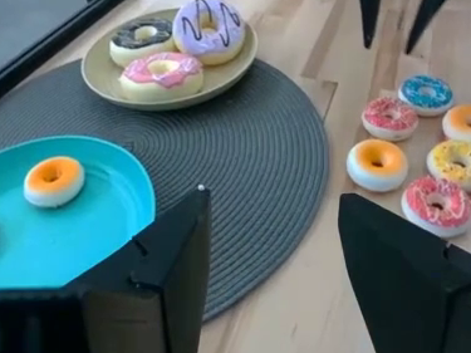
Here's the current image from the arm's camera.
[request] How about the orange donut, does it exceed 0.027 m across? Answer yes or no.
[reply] yes
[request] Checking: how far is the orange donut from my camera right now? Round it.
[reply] 0.34 m
